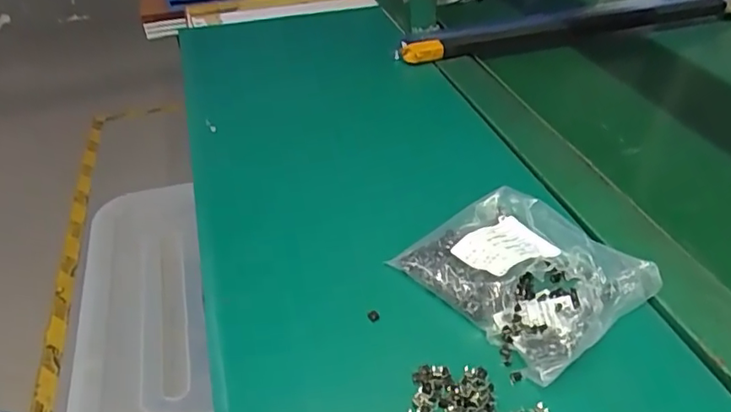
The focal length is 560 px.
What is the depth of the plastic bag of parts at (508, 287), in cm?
40.3
